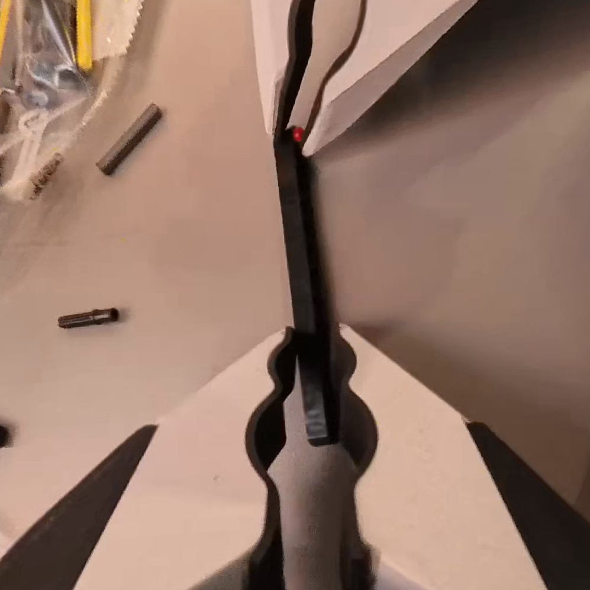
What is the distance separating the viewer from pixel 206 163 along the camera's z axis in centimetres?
18.3

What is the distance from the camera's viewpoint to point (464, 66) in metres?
0.17

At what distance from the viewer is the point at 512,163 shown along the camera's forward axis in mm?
154

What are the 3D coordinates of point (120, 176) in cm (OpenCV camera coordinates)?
(-6.5, -4.1, 19.2)

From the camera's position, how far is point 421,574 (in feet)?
0.20

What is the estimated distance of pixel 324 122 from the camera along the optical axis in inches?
5.99

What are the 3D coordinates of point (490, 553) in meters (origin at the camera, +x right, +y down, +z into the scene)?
(0.028, 0.038, 0.063)

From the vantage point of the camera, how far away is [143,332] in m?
0.17

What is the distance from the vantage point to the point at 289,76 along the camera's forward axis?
145 mm

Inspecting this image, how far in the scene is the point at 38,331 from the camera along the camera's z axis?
184 millimetres

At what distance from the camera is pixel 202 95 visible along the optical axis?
0.19 m
